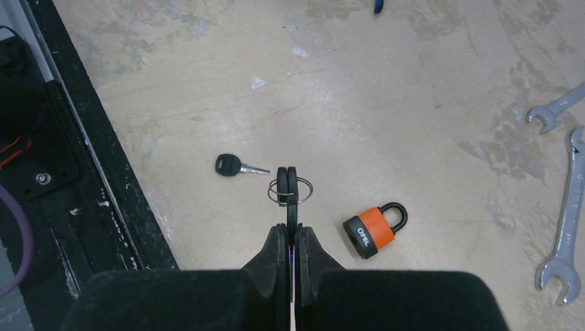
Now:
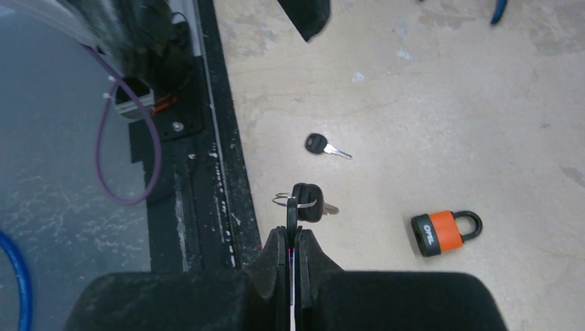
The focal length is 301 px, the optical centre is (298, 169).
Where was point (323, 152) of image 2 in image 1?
[238, 173]
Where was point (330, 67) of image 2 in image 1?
[224, 76]
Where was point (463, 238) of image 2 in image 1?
[393, 230]
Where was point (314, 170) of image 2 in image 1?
[232, 195]
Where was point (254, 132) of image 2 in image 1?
[150, 165]
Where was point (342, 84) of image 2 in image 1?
[242, 93]
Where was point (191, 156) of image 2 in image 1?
[73, 212]
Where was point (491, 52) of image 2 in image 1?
[380, 40]
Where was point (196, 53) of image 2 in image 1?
[47, 77]
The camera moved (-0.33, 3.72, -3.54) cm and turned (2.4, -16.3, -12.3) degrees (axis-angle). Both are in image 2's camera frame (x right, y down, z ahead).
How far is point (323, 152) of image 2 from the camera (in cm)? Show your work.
Same point in image 1: (238, 173)
Lens distortion: small
Without the rotation = (238, 173) rotated by (-2.4, 16.3, 12.3) degrees = (323, 182)
Disparity in y = 182 − 152 = 30 px
Pixels from centre = 182 − 169 = 13 px
Depth = (focal length × move down − pixels from centre × move ahead) / disparity = (301 × 3.72 − 13 × (-3.54)) / 30 = (1119.72 − (-46.02)) / 30 = 1165.74 / 30 = 38.9 cm
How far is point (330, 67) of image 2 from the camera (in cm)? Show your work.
Same point in image 1: (224, 76)
Lens distortion: small
Without the rotation = (224, 76) rotated by (-2.4, 16.3, 12.3) degrees = (330, 87)
Disparity in y = 87 − 67 = 20 px
Pixels from centre = 87 − 169 = -82 px
Depth = (focal length × move down − pixels from centre × move ahead) / disparity = (301 × 3.72 − (-82) × (-3.54)) / 20 = (1119.72 − 290.28) / 20 = 829.44 / 20 = 41.5 cm
